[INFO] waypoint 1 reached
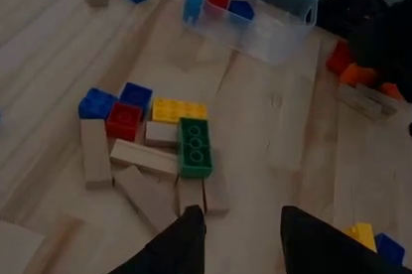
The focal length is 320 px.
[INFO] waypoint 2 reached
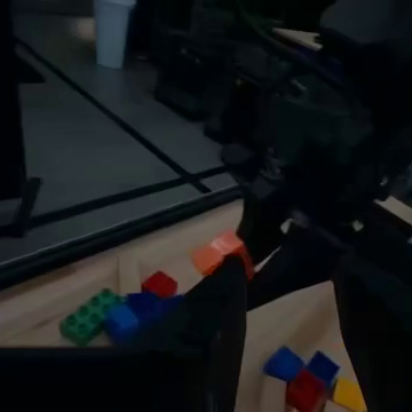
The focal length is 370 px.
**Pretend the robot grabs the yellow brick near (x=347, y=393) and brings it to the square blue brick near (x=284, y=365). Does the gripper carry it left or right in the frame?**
left

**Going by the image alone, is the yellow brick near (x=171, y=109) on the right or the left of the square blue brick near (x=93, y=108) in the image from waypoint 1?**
right

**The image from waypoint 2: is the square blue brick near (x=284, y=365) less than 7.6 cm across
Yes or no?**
yes

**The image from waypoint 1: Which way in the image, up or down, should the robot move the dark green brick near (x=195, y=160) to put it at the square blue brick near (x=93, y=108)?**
up

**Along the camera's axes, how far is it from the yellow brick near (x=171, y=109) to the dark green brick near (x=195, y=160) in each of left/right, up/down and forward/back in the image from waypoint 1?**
3.2 cm right, 6.0 cm down, 3.9 cm back

